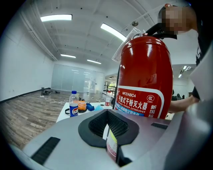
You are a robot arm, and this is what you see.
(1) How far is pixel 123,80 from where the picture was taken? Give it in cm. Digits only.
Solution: 9.1
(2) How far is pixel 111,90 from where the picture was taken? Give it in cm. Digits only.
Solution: 507.0
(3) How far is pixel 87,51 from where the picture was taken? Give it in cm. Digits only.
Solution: 376.9
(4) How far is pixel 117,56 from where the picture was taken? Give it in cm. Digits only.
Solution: 19.2
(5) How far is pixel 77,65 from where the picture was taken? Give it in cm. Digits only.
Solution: 431.7
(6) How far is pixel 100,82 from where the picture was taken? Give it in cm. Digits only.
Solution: 553.7
